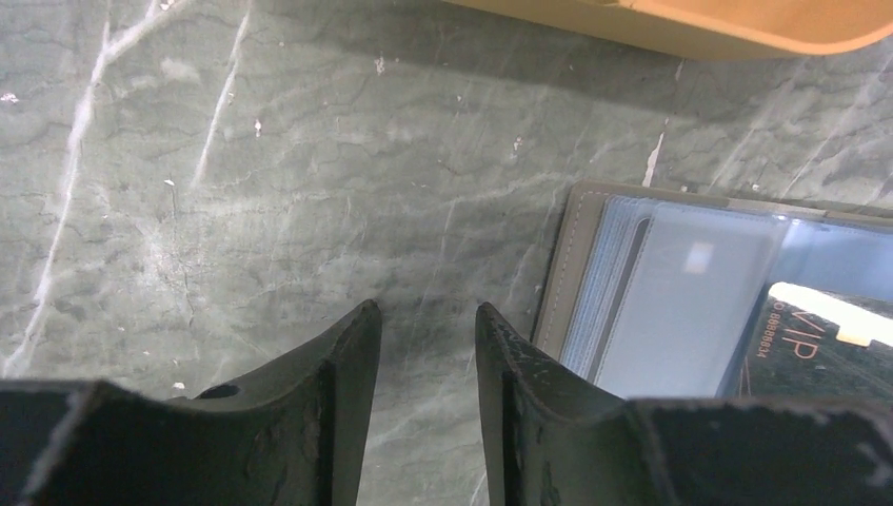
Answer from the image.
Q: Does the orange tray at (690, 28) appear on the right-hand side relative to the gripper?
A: yes
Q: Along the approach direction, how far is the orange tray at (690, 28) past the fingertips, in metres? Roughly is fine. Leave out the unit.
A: 0.02
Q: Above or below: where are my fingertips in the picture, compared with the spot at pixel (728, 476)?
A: above
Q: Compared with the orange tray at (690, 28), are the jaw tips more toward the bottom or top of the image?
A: bottom
